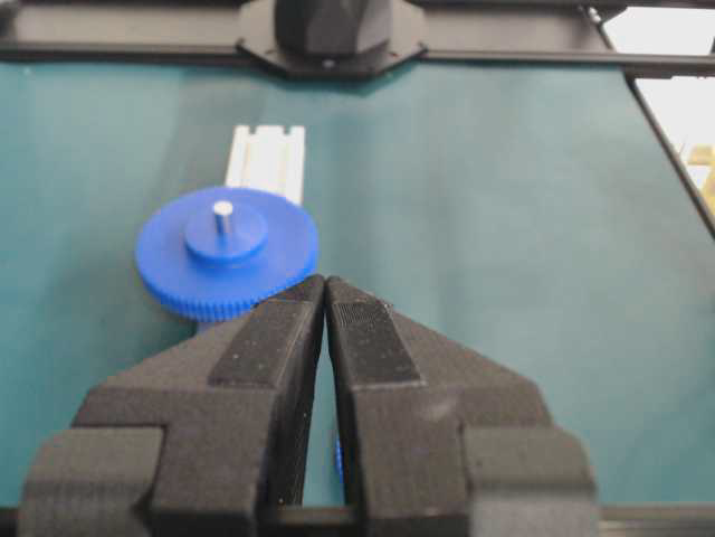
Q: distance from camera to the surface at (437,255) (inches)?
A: The camera is 18.1 in from the surface at (437,255).
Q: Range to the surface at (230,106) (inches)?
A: Roughly 23.2 in from the viewpoint.
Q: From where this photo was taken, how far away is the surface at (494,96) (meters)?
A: It's about 0.617 m away.
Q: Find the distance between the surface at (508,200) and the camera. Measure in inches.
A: Around 19.9 in.
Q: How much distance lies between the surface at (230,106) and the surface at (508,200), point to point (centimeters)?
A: 24.3 cm or so.
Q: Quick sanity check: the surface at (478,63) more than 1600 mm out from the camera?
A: No
